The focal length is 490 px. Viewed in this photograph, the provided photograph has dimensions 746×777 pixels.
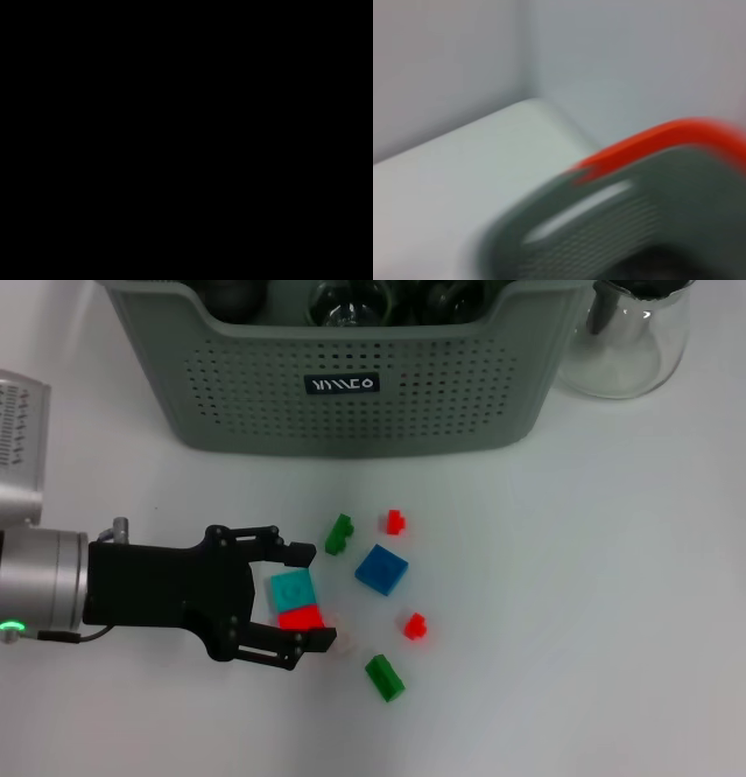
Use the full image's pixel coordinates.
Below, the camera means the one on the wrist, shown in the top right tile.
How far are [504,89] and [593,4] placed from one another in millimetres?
234

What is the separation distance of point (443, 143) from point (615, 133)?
0.856 ft

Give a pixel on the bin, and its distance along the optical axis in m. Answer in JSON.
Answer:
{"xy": [648, 246], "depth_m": 0.546}

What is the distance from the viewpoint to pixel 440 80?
71.8cm

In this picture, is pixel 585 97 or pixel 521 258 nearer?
pixel 521 258

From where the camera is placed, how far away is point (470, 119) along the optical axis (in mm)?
791

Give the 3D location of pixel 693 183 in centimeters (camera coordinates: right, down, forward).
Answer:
(13.5, 4.4, 50.4)

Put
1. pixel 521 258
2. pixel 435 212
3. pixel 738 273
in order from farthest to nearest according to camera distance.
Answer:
pixel 435 212, pixel 738 273, pixel 521 258

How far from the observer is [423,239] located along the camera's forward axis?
61.9cm

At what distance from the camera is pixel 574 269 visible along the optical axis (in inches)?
19.44

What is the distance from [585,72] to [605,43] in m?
0.070

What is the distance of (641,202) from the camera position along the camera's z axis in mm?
499

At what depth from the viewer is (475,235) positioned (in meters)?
0.617

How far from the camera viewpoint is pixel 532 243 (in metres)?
0.438

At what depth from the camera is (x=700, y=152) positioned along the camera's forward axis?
47.8 cm

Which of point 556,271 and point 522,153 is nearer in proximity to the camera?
point 556,271

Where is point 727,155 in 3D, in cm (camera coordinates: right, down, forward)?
(15.7, 1.5, 46.7)
